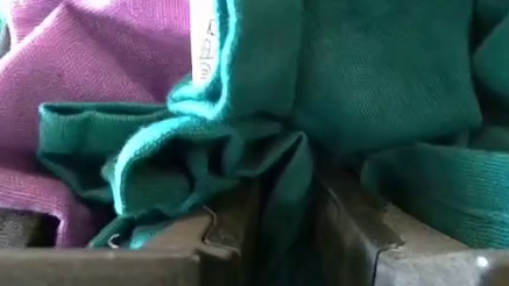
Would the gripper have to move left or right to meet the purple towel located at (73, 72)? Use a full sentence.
With respect to the fingers, the purple towel located at (73, 72) is located on the left.
